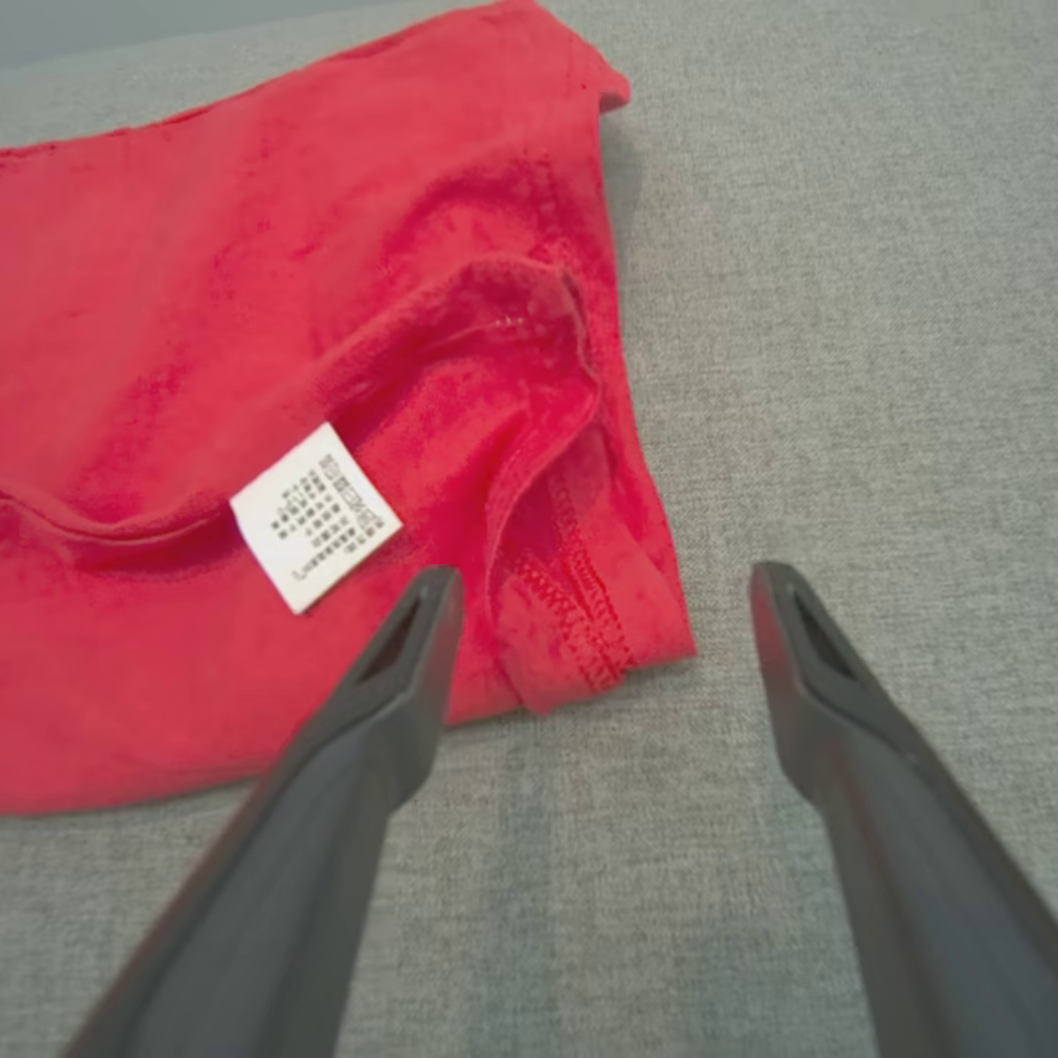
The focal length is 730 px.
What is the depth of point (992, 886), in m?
0.062
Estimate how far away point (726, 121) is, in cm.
22.7
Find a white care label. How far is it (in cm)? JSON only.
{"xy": [315, 516], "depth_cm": 14.1}
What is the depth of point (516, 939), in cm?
13.4
